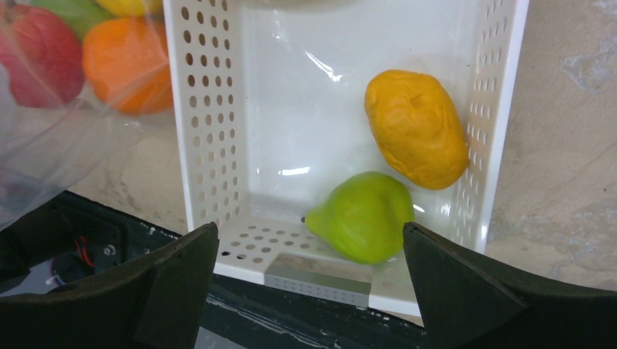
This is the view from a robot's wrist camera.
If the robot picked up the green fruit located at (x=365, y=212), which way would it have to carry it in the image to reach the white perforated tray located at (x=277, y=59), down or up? Up.
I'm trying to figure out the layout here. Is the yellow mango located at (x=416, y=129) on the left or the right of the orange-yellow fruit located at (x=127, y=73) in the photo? Right.
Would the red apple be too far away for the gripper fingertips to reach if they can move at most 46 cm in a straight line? No.
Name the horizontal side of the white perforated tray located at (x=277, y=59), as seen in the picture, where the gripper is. Right.
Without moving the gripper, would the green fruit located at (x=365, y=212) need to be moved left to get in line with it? Yes.
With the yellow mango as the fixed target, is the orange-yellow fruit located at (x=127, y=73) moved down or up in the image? Down.
